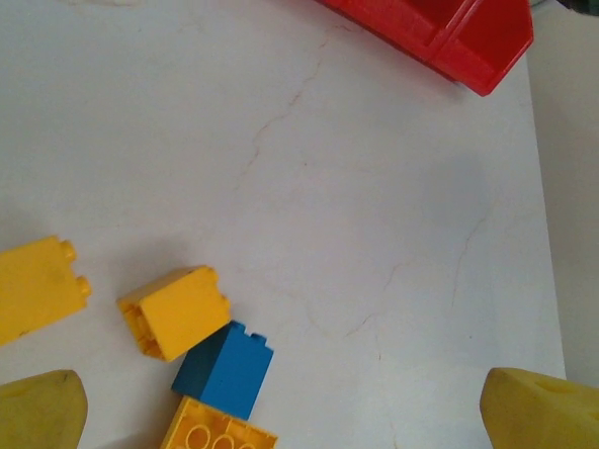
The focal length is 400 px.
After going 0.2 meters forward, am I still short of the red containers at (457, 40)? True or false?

True

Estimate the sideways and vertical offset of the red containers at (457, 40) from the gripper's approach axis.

Right 0.166 meters / up 0.082 meters

